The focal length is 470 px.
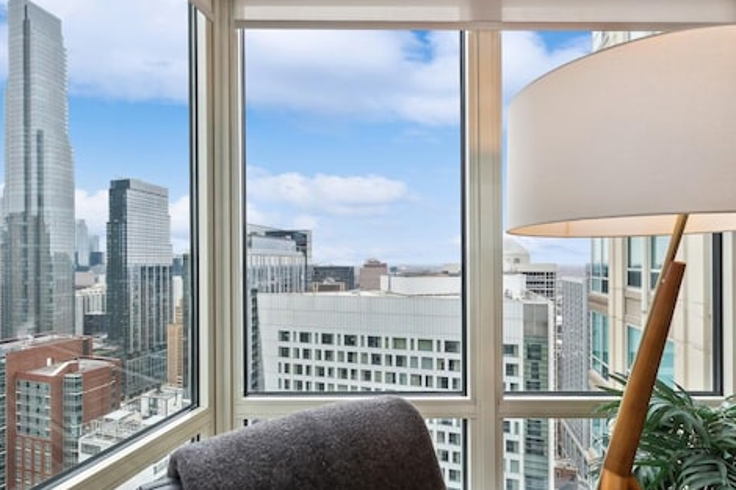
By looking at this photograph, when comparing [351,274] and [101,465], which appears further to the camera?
[351,274]

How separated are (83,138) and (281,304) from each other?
949mm

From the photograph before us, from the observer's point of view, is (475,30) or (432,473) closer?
(432,473)

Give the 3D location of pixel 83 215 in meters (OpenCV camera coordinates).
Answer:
(-0.77, -0.08, 1.23)

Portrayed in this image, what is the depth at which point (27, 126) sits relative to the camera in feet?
3.44

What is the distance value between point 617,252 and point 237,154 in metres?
1.56

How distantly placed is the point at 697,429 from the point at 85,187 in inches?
71.5

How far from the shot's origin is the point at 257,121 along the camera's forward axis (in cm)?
189

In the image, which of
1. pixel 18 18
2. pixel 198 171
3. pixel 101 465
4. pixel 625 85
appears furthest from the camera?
pixel 198 171

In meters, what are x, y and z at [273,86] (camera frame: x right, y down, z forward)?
(-0.39, -0.64, 1.89)

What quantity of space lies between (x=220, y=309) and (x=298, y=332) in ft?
1.09

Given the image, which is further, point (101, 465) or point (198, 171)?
point (198, 171)

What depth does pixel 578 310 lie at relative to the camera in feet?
6.41

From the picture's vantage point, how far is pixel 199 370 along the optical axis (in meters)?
1.75

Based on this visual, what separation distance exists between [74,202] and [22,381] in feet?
1.51

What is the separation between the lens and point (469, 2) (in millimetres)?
1829

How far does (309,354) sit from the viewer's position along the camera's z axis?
190 cm

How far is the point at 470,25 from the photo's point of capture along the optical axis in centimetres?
182

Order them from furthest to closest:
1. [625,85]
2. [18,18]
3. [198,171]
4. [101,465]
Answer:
1. [198,171]
2. [101,465]
3. [18,18]
4. [625,85]

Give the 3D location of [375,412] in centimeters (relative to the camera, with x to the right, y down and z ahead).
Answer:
(2, 43, 119)

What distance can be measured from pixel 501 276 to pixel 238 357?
3.57 ft

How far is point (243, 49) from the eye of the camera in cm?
188

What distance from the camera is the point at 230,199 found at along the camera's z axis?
1814mm
